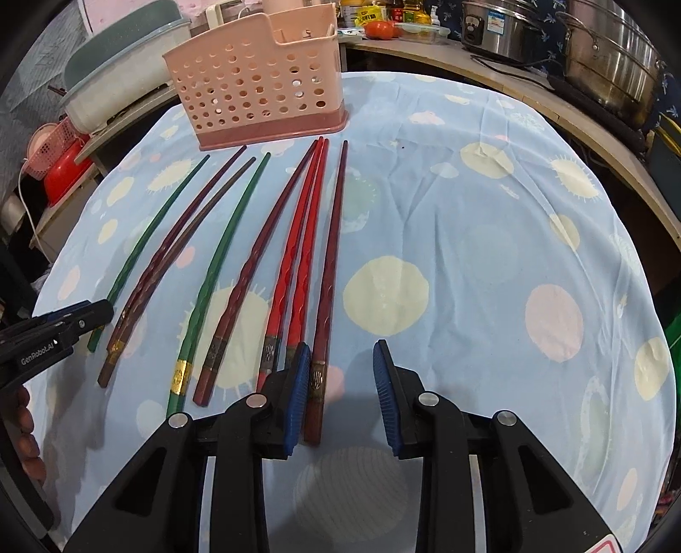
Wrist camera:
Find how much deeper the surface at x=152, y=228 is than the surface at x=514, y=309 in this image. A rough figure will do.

approximately 7 cm

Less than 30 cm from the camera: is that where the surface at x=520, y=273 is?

yes

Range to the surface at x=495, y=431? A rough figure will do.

approximately 6 cm

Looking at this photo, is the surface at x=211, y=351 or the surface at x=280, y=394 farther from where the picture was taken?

the surface at x=211, y=351

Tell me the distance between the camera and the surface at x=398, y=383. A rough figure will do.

approximately 9 cm

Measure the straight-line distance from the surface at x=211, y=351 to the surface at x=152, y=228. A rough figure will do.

approximately 16 cm

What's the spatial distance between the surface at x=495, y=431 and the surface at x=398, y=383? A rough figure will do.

approximately 4 cm

